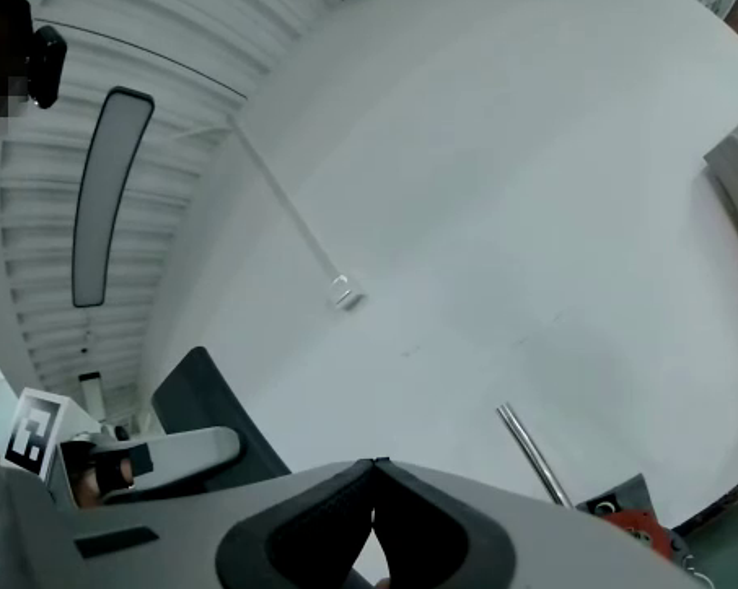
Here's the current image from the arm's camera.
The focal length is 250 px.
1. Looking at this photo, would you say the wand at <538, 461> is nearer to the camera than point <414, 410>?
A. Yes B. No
A. Yes
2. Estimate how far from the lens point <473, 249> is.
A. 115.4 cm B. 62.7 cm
B. 62.7 cm
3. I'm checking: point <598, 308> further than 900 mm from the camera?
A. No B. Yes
A. No
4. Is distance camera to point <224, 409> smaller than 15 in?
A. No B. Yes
B. Yes
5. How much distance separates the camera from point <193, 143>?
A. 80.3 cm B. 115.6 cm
B. 115.6 cm
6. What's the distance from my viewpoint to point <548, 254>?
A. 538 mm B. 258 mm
A. 538 mm
